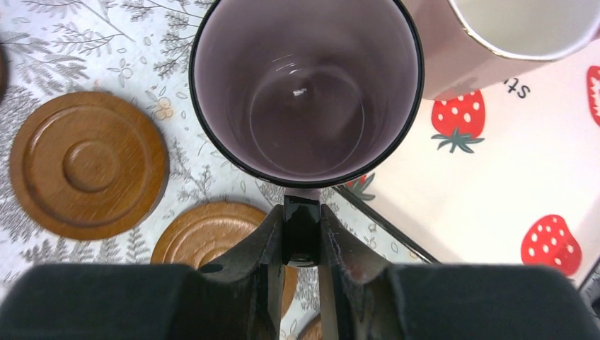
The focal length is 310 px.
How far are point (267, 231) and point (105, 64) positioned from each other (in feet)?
0.714

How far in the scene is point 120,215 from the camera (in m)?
0.224

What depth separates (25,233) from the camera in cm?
22.8

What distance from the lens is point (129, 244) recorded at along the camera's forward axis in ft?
0.766

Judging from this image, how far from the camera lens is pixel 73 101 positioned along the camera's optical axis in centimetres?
22.1

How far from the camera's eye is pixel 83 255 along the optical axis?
0.758 feet

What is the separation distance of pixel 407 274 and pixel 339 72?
14.4 cm

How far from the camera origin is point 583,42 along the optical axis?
136 mm

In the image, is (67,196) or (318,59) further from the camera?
(67,196)

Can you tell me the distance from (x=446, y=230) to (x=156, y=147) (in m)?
0.235

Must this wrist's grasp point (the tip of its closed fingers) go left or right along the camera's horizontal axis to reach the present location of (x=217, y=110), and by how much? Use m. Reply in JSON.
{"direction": "left", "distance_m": 0.034}

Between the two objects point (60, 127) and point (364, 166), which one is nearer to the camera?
point (364, 166)

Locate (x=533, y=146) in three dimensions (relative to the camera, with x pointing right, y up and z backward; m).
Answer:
(0.193, 0.022, -0.253)

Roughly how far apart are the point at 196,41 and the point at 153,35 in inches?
6.05

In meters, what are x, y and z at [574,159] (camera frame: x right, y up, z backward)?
(0.229, 0.012, -0.255)

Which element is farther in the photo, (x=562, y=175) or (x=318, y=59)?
(x=562, y=175)

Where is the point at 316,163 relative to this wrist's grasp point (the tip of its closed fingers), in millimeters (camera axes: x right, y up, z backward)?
(8, 23, -3)

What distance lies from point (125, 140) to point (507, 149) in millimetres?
303

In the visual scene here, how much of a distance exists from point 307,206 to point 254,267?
0.053 meters

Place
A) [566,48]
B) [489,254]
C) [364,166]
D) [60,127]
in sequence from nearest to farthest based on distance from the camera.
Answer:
[364,166] → [566,48] → [60,127] → [489,254]

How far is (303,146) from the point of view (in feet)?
0.516

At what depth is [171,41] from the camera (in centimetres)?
23.8

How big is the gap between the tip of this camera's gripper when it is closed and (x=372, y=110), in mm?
60

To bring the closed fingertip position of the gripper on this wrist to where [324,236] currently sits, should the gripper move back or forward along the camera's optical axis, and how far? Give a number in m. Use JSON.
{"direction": "back", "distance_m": 0.048}

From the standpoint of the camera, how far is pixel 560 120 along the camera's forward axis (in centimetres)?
25.5

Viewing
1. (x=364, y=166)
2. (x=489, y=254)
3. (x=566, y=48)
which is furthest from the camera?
(x=489, y=254)

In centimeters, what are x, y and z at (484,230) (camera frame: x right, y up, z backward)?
(14.9, -4.7, -24.9)
